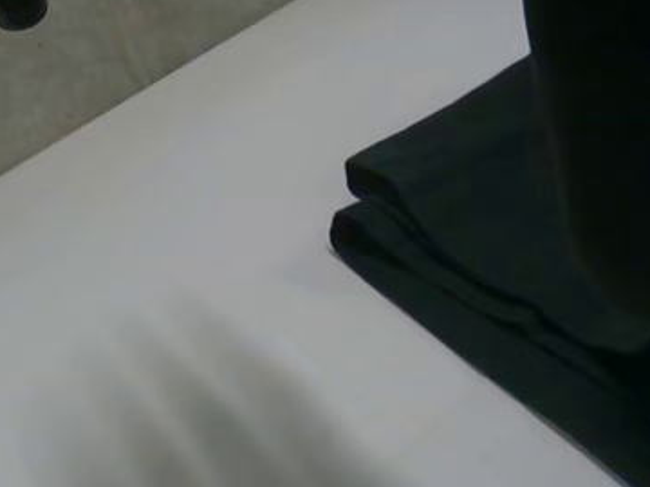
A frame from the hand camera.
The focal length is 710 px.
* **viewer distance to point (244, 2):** 29.3 in
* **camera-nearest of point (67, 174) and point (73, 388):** point (73, 388)
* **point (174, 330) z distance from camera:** 16.0 in
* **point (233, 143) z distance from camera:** 21.7 in
